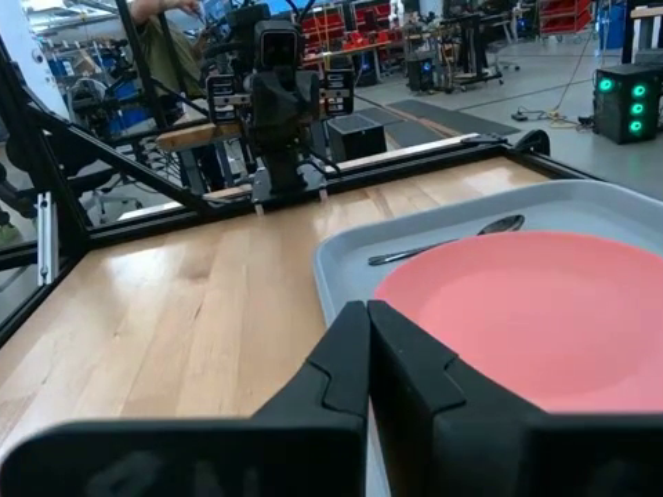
Prompt: Tell me how far into the scene pixel (283, 246) sits, measured from the camera. I need it in meters. Return JSON.
Response: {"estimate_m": 0.589}

Prompt: Assess if pixel (551, 87) is at a larger distance from the camera than pixel (29, 159). Return JSON.
Response: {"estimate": true}

Prompt: Compare the depth of pixel (479, 319) and pixel (631, 43). Which is farther? Return JSON.
Response: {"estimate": "pixel (631, 43)"}

Prompt: Looking at this photo, what's the depth of pixel (398, 205) (meters)? Return JSON.
Response: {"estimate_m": 0.647}

Prompt: Length of the straight line joining pixel (398, 205) and pixel (551, 87) (meters)? Return JSON.
Response: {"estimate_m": 4.700}

Prompt: Camera-to-pixel (642, 320) range (meters)? Return JSON.
Response: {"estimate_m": 0.321}

